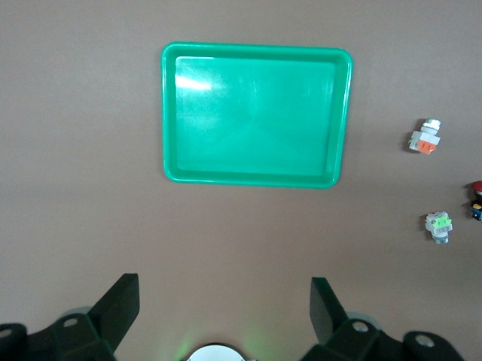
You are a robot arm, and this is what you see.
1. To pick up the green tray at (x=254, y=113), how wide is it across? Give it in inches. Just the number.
13.2
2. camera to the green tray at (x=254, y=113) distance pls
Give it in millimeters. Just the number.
553
